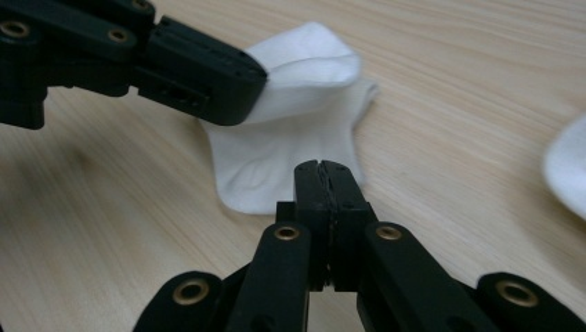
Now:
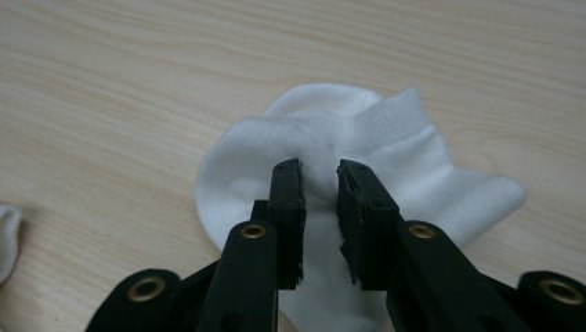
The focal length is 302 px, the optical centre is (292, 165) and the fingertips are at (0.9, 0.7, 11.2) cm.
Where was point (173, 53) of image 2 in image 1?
[441, 34]
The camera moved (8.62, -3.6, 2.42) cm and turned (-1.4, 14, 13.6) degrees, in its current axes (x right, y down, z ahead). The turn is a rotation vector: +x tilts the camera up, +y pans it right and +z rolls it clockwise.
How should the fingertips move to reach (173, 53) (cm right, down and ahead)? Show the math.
In image 1: (441, 34)
Lens distortion: small
With the camera's turn undone = (441, 34) rotated by (1.4, -14, -13.6) degrees = (327, 14)
Disparity in x = 327 − 173 = 154 px
Pixels from centre = 327 − 292 = 35 px
Depth = (focal length × move right − pixels from centre × move ahead) / disparity = (302 × 8.62 − 35 × 2.42) / 154 = (2603.24 − 84.7) / 154 = 2518.54 / 154 = 16.4 cm
Right of the camera = (x − centre x) × depth / focal length = (173 − 292) × 16.4 / 302 = -6.5 cm
Down from the camera = (y − centre y) × depth / focal length = (53 − 165) × 16.4 / 302 = -6.1 cm
Offset = (right, down, depth) − fingertips = (-6.5, -6.1, 16.4) − (0.9, 0.7, 11.2) = (-7.4, -6.8, 5.2) cm
Is that point where the fingertips would close? no
